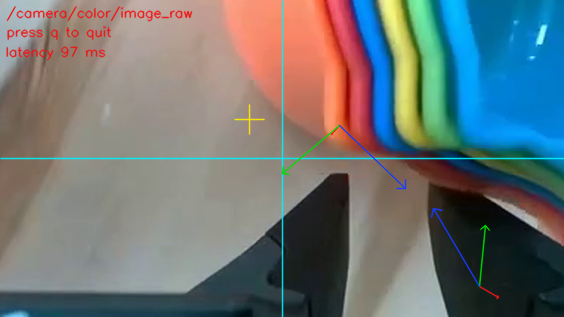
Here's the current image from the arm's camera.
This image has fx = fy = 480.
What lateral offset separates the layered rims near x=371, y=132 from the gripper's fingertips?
7 mm left
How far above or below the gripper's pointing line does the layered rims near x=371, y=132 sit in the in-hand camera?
29 mm up
